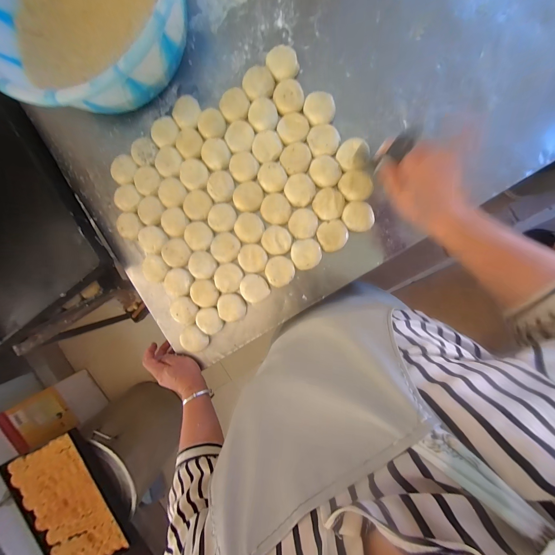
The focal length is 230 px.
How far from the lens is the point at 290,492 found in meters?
0.188

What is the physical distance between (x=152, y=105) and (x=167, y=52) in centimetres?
10.9

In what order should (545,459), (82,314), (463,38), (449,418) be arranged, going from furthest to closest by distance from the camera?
1. (82,314)
2. (463,38)
3. (449,418)
4. (545,459)

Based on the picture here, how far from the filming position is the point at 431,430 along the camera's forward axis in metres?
0.164

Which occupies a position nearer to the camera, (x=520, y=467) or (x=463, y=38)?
(x=520, y=467)

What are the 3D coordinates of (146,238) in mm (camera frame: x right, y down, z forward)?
(-271, -81, 486)

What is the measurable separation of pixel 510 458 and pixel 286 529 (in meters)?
0.157

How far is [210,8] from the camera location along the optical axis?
45.1 centimetres

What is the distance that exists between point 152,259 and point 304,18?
0.545 m

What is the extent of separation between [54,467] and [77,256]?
982 millimetres

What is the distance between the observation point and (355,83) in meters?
0.439

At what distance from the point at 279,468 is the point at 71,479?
4.913 ft

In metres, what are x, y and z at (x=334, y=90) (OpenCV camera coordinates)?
(0.108, -0.356, 0.445)

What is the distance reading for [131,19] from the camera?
41.7 centimetres

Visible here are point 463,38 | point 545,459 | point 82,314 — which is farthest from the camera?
point 82,314

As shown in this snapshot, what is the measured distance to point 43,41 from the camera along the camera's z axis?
0.430 m

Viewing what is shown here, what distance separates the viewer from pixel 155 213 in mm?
487

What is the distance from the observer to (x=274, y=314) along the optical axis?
1.613 ft

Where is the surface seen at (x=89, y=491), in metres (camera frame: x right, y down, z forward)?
(-0.848, 0.965, 1.059)

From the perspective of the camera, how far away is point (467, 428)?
159 millimetres

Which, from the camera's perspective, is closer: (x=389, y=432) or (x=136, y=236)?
(x=389, y=432)

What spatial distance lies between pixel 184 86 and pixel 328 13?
0.989 feet

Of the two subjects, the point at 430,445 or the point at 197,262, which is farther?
the point at 197,262
